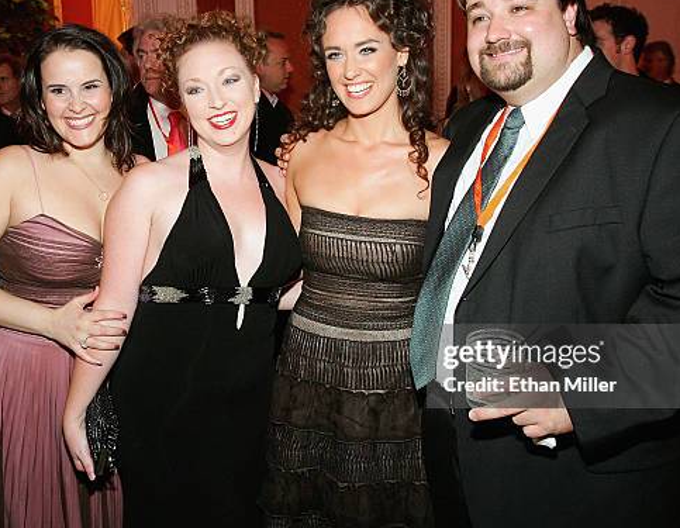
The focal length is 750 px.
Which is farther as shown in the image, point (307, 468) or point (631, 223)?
point (307, 468)

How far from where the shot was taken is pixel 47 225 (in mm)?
2113

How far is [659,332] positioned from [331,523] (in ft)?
4.05

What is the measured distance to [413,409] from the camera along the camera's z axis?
86.5 inches

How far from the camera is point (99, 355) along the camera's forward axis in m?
2.01

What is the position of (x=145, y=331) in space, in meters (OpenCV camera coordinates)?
(-0.55, 0.19, 2.11)

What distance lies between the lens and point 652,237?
54.6 inches

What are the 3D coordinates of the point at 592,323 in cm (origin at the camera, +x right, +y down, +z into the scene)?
(51, 12, 150)

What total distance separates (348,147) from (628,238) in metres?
1.11

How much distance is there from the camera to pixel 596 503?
1.57 meters

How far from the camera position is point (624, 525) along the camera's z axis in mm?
1563

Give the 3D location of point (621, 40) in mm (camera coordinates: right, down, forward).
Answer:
(1600, -1272, 4222)

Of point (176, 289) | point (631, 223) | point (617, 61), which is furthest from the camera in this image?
point (617, 61)

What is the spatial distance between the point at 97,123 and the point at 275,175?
55 cm

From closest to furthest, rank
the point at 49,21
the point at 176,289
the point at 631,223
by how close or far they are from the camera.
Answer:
the point at 631,223 → the point at 176,289 → the point at 49,21

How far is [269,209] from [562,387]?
43.0 inches

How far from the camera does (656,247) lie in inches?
54.6

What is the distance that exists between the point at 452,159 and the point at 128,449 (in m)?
1.23

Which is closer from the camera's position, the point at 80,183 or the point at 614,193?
the point at 614,193

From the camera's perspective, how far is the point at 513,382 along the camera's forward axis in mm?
1357

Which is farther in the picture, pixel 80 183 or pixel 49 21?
pixel 49 21

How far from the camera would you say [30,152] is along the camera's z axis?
2.18m

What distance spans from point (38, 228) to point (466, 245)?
3.97 feet
